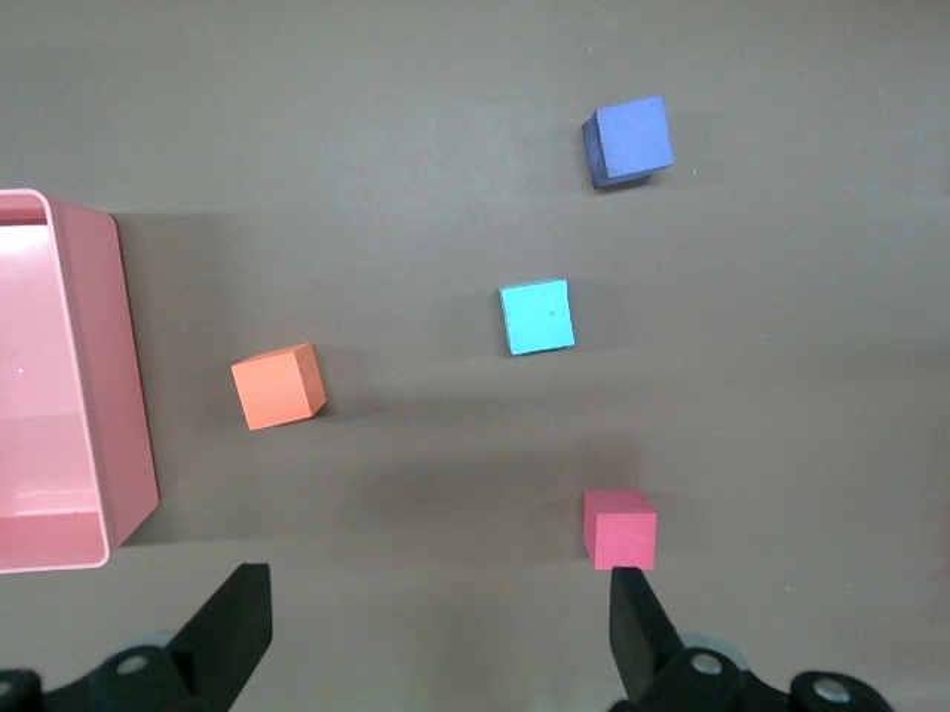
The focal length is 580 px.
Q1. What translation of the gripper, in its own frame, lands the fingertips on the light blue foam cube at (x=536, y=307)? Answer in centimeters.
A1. 6 cm right, 8 cm up, 36 cm forward

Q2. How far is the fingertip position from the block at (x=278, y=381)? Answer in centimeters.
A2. about 40 cm

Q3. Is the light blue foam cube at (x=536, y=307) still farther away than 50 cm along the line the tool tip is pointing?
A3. no

